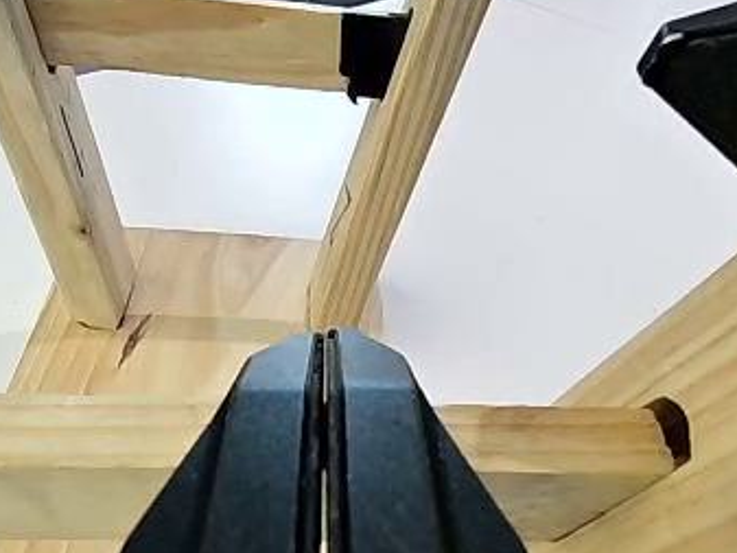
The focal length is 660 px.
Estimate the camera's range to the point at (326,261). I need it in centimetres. 26.1cm
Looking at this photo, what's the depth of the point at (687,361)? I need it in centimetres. 10.3cm
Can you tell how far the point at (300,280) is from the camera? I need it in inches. 11.7in
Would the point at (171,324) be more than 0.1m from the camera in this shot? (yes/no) Yes
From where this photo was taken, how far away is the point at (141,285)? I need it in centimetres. 27.9cm
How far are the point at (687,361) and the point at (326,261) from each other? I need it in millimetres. 172mm
